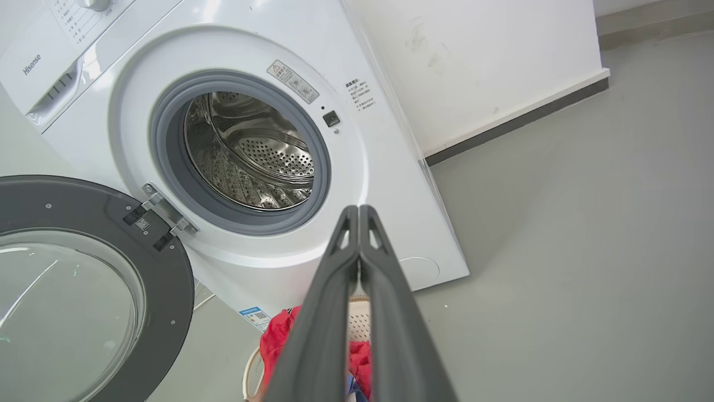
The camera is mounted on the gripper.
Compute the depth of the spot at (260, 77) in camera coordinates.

Roughly 43.6 centimeters from the viewpoint.

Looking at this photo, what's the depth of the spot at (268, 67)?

That's 42.5 centimeters.

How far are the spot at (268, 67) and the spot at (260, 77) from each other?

My estimate is 2.2 centimeters.

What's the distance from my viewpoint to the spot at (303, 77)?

It's roughly 43.0 centimeters from the lens.

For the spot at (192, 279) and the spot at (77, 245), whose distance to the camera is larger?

I think the spot at (192, 279).

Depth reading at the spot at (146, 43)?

About 40.4 centimeters.

